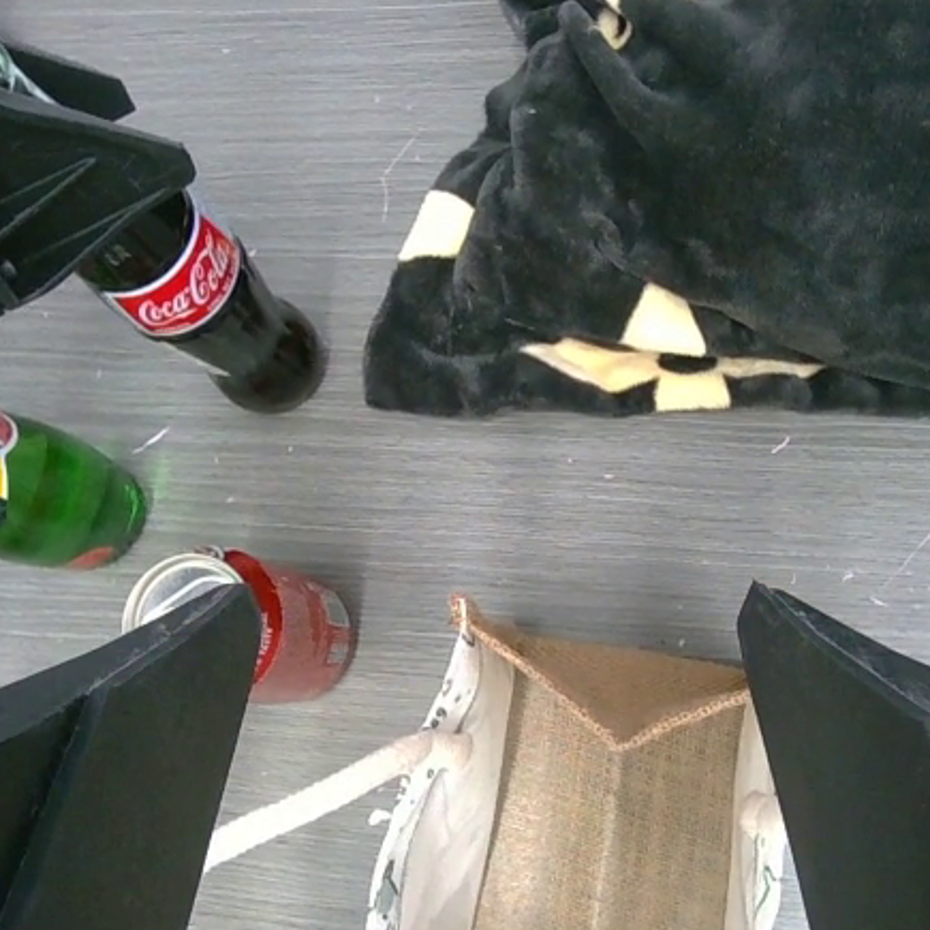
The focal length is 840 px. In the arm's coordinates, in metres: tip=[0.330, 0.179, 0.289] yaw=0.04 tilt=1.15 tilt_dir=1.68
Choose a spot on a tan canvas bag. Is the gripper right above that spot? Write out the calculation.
Tan canvas bag: at (584, 849)
Going straight down, the gripper lands at: (580, 691)
Error right in the picture ≈ 0.001 m
Error up in the picture ≈ -0.073 m
Picture right, in the arm's axes = (cos(yaw), sin(yaw)) = (cos(0.04), sin(0.04)) = (0.999, 0.040)
Picture up, in the arm's axes = (-sin(yaw), cos(yaw)) = (-0.040, 0.999)
Move = error right × picture right + error up × picture up = 0.001 × (0.999, 0.040) + (-0.073) × (-0.040, 0.999) = (0.004, -0.073) m
Target = tip + move = (0.330, 0.179) + (0.004, -0.073) = (0.334, 0.106) m
Distance to move = √(0.004² + (-0.073)²) = 0.073 m
Lined up (within 0.02 m)? 0.073 ≥ 0.02, so no
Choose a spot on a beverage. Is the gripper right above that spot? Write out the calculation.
Beverage: at (308, 629)
Going straight down, the gripper lands at: (580, 691)
Error right in the picture ≈ -0.112 m
Error up in the picture ≈ 0.023 m
Picture right, in the arm's axes = (cos(yaw), sin(yaw)) = (cos(0.04), sin(0.04)) = (0.999, 0.040)
Picture up, in the arm's axes = (-sin(yaw), cos(yaw)) = (-0.040, 0.999)
Move = error right × picture right + error up × picture up = -0.112 × (0.999, 0.040) + 0.023 × (-0.040, 0.999) = (-0.113, 0.018) m
Target = tip + move = (0.330, 0.179) + (-0.113, 0.018) = (0.217, 0.197) m
Distance to move = √((-0.113)² + 0.018²) = 0.114 m
Lined up (within 0.02 m)? 0.114 ≥ 0.02, so no
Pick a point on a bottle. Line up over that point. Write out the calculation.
Bottle: at (9, 486)
Going straight down, the gripper lands at: (580, 691)
Error right in the picture ≈ -0.239 m
Error up in the picture ≈ 0.082 m
Picture right, in the arm's axes = (cos(yaw), sin(yaw)) = (cos(0.04), sin(0.04)) = (0.999, 0.040)
Picture up, in the arm's axes = (-sin(yaw), cos(yaw)) = (-0.040, 0.999)
Move = error right × picture right + error up × picture up = -0.239 × (0.999, 0.040) + 0.082 × (-0.040, 0.999) = (-0.242, 0.072) m
Target = tip + move = (0.330, 0.179) + (-0.242, 0.072) = (0.088, 0.251) m
Distance to move = √((-0.242)² + 0.072²) = 0.252 m
Lined up before moving (within 0.02 m)? 0.252 ≥ 0.02, so no
